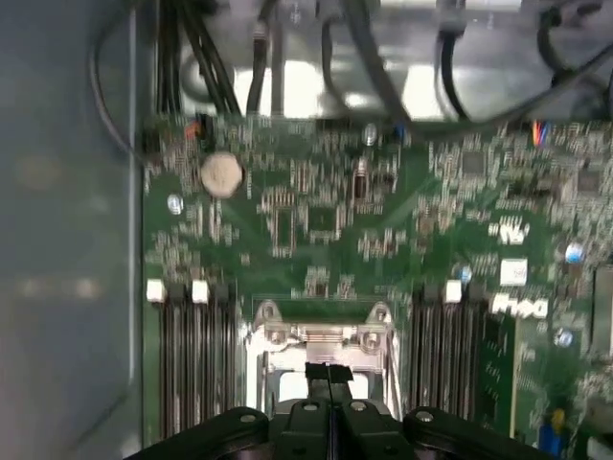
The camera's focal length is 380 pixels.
Query: What's the distance from my viewpoint to the surface at x=124, y=166?
Result: 174mm.
Query: Which one is closer up, the surface at x=601, y=215 or the surface at x=36, y=219?
Result: The surface at x=36, y=219.
Query: depth of the surface at x=204, y=87
Result: 200mm.
Query: So how far away from us is the surface at x=243, y=114 in this picture?
Result: 187mm.
Query: The surface at x=111, y=413 is how far from the camera?
Result: 167mm.
Query: How far does the surface at x=548, y=246 lie from the point of view of this shot?
Result: 189mm.
